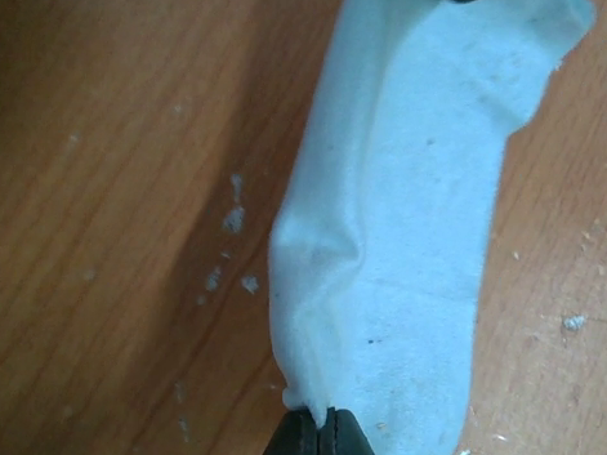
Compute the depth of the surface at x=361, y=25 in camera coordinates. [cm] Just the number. 10.6
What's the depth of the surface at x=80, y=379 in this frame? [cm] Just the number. 11.8
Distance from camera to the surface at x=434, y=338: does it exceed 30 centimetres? no
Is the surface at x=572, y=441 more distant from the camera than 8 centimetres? yes
